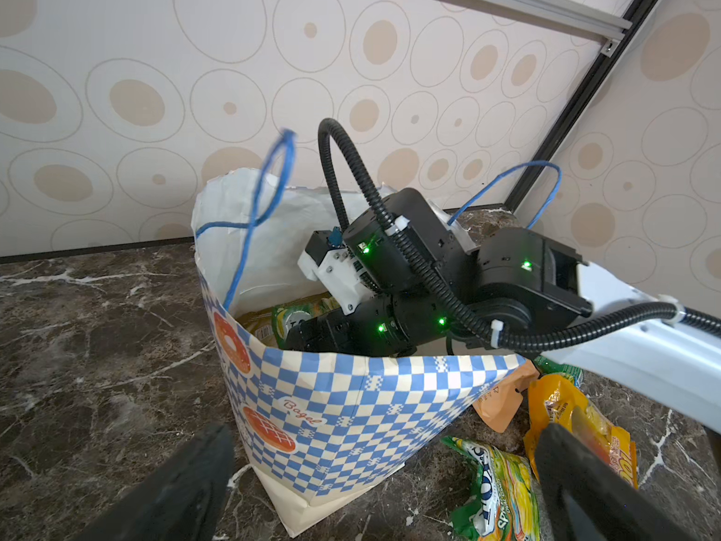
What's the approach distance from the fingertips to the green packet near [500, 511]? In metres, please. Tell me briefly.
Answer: The axial distance from the jaws to the green packet near [500, 511] is 0.127 metres.
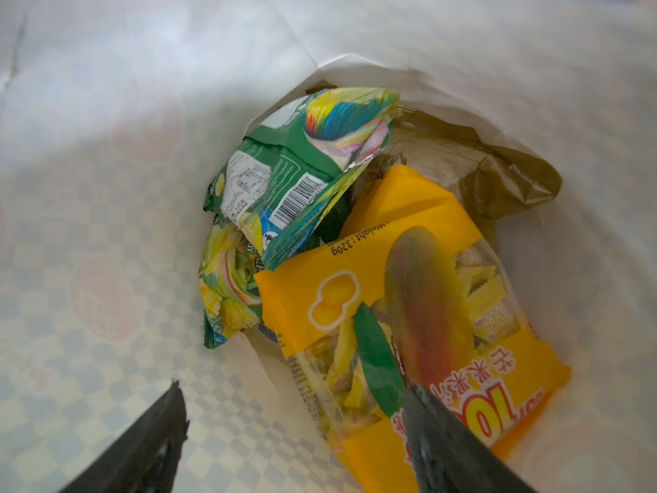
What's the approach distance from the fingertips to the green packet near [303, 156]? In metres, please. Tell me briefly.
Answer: The axial distance from the jaws to the green packet near [303, 156] is 0.110 metres.
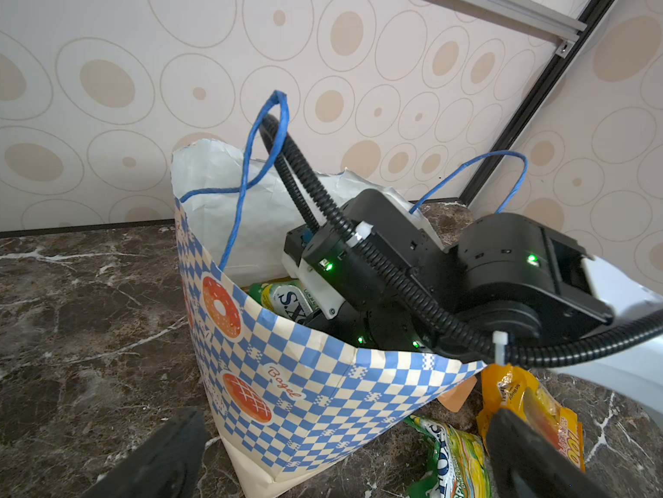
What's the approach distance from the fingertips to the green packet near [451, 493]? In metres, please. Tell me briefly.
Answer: The axial distance from the jaws to the green packet near [451, 493] is 0.118 metres.
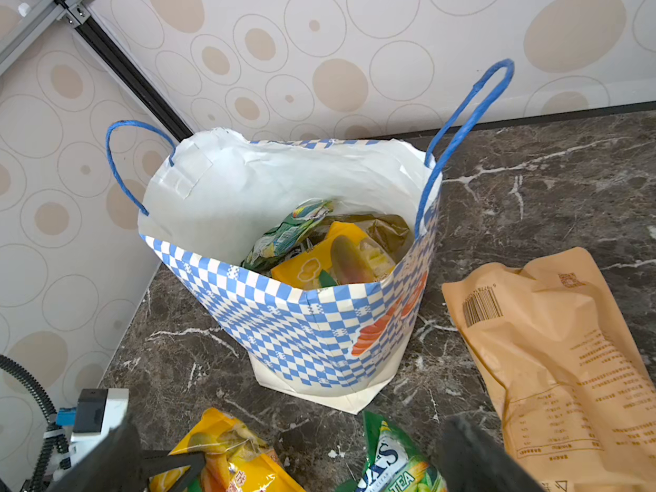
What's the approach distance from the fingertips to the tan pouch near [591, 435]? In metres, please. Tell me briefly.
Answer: The axial distance from the jaws to the tan pouch near [591, 435] is 0.124 metres.
